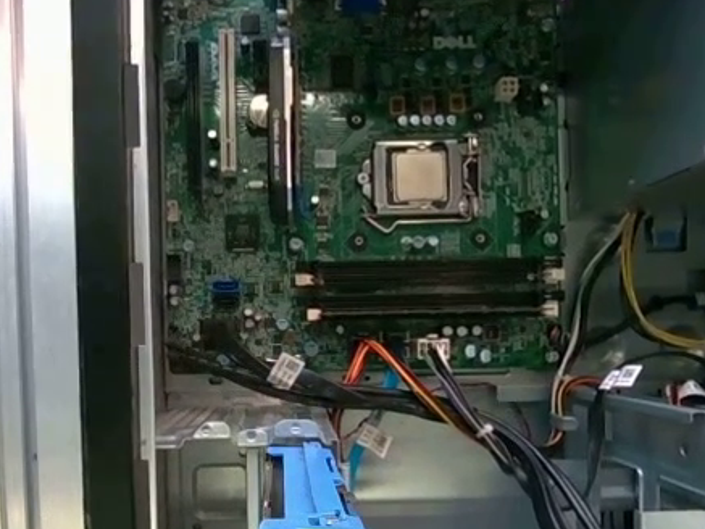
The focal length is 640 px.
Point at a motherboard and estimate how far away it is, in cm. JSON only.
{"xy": [360, 154], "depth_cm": 39.0}
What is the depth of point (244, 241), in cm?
39.0
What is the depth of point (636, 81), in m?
0.318
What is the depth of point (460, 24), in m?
0.388
